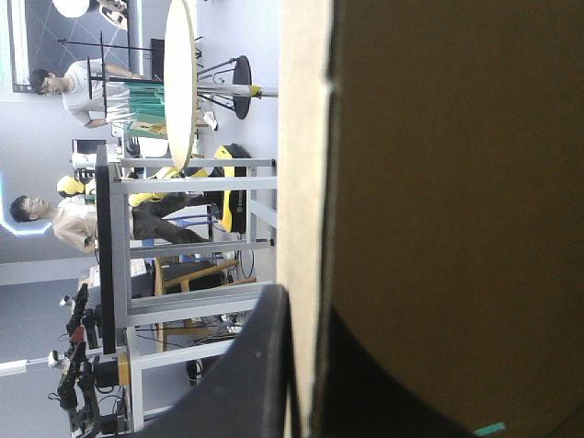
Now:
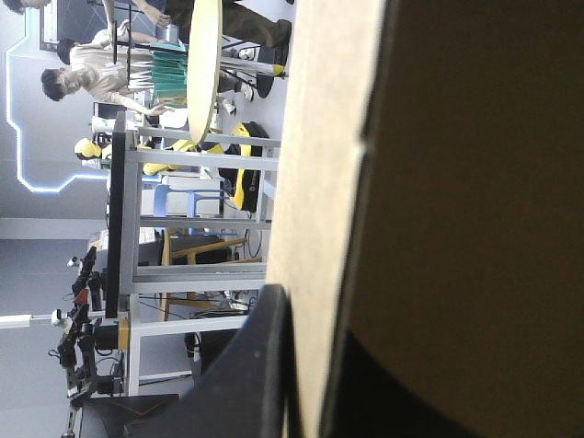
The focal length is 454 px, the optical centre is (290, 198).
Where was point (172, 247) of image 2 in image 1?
[164, 277]
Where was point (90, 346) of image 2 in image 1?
[90, 385]
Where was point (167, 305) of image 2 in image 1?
[165, 336]
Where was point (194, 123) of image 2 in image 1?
[176, 149]
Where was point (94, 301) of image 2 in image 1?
[90, 339]
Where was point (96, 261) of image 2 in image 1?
[88, 298]
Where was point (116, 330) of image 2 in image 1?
[115, 366]
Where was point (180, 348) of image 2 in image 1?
[182, 378]
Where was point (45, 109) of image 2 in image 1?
[22, 152]
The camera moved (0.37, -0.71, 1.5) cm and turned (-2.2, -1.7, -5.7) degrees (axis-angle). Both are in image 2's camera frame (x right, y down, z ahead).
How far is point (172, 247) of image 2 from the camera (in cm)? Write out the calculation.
Match in image 1: (164, 277)
Lens distortion: small
Without the rotation = (164, 277) rotated by (2.2, 1.7, 5.7) degrees = (173, 247)
Shift in x = 173 − 172 = 1 px, too small to triangulate
Estimated depth ≈ 411.1 cm
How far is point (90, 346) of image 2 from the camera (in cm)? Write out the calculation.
Match in image 1: (90, 385)
Lens distortion: small
Without the rotation = (90, 385) rotated by (2.2, 1.7, 5.7) degrees = (92, 343)
Shift in y = 343 − 346 = -3 px, too small to triangulate
Estimated depth ≈ 206.1 cm
